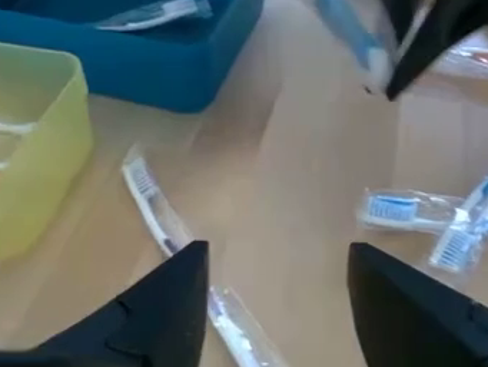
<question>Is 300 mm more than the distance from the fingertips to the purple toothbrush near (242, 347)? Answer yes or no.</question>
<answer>yes</answer>
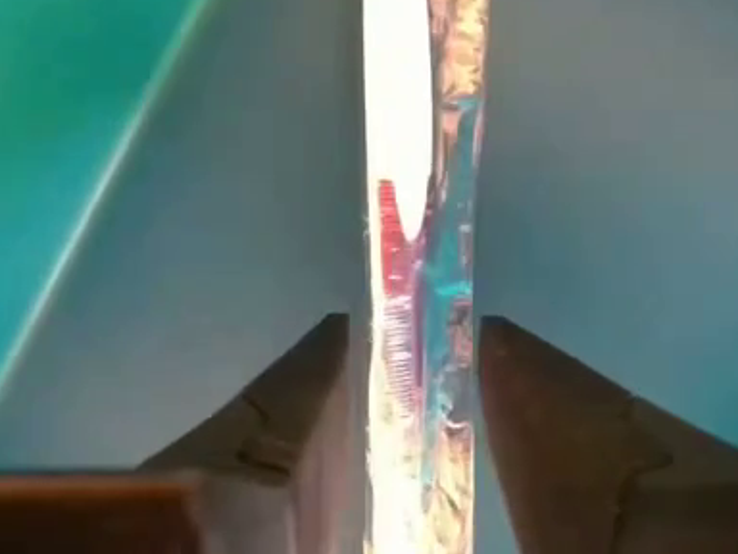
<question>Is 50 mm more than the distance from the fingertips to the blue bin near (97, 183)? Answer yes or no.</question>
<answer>no</answer>
